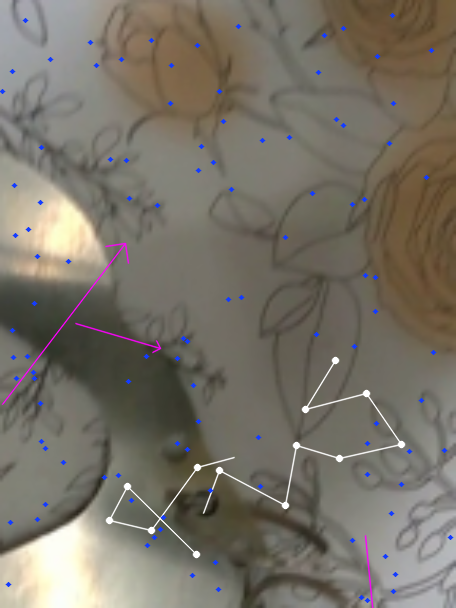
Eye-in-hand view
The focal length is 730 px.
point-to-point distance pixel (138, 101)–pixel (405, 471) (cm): 7
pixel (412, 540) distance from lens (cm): 12
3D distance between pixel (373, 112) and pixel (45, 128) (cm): 5
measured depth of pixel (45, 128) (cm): 11
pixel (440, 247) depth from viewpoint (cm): 12
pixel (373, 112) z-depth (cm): 12
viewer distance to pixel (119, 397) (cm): 11
